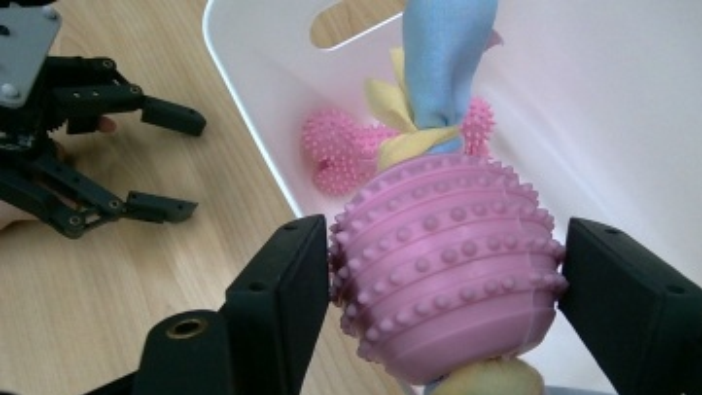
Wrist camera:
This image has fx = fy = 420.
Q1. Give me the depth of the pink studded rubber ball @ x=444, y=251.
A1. 8.3 centimetres

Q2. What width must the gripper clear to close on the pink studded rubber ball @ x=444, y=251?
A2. 5.3 centimetres

